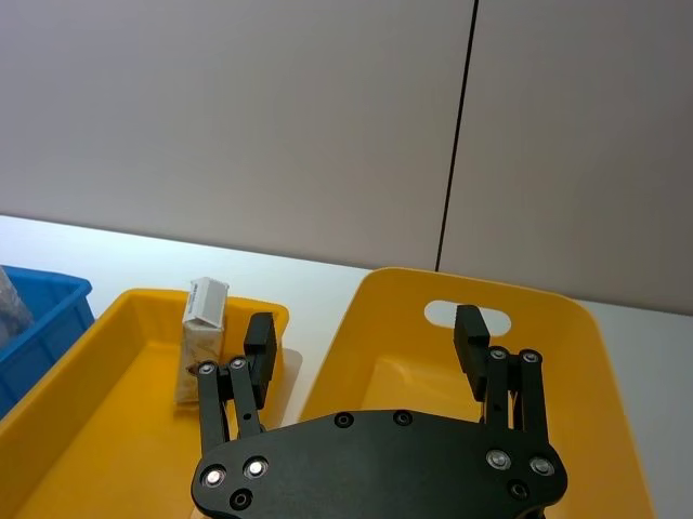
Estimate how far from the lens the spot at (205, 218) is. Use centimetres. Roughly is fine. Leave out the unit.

62

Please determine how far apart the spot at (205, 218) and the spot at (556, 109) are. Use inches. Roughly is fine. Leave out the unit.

19

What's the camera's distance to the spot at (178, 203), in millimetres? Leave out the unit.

613

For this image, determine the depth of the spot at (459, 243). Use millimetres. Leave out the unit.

559

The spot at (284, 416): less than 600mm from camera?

yes

